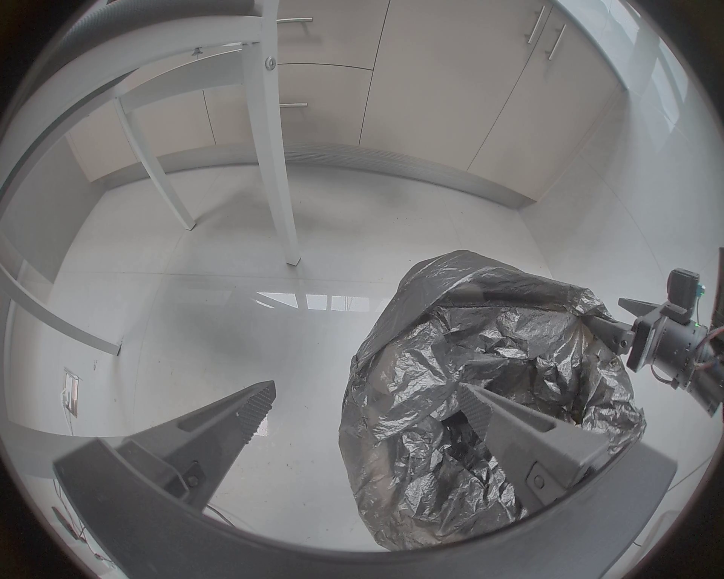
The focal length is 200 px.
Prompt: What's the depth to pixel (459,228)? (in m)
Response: 0.583 m

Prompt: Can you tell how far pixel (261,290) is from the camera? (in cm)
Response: 37.8 cm

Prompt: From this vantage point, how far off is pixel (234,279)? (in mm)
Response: 376 mm

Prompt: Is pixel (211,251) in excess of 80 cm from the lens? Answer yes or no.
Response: No

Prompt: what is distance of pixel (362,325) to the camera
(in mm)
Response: 384 mm

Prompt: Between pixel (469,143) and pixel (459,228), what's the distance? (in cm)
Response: 28.2 cm

